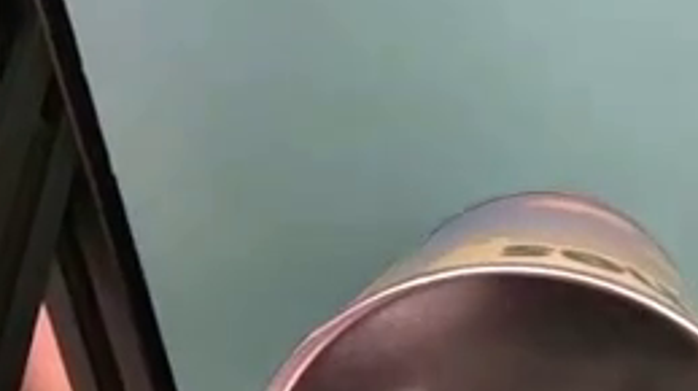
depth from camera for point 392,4 approximately 7.5 inches
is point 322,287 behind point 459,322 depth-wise yes
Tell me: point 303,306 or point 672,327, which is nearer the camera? point 672,327
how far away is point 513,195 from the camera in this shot approximately 7.3 inches
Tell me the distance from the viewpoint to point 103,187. approximately 7.5 inches
